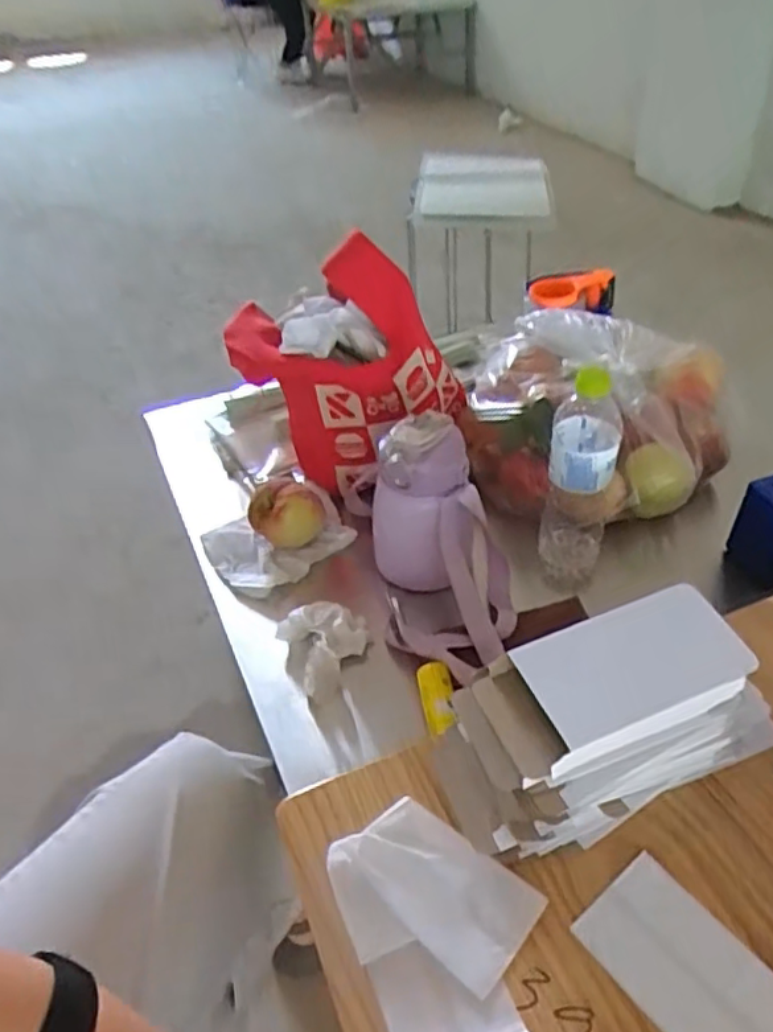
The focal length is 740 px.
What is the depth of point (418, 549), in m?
0.654
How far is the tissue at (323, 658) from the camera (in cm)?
72.8
